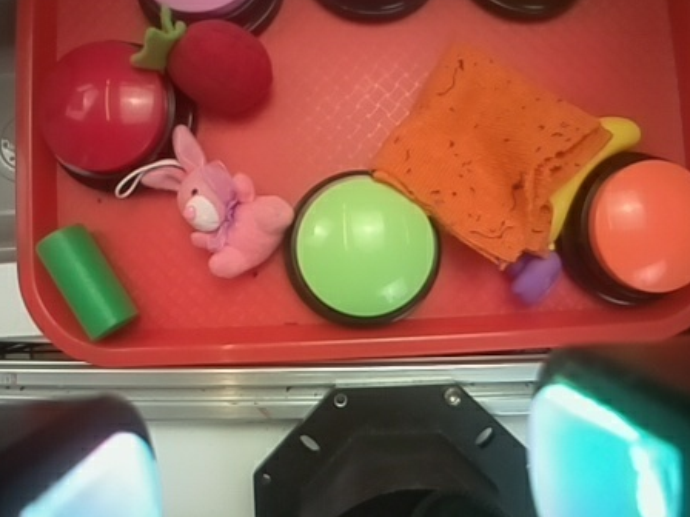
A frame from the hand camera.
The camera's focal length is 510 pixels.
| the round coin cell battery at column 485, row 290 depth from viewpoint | not in view |
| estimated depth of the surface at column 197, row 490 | 11.5 inches |
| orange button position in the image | column 653, row 228 |
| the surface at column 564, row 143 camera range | 9.7 inches |
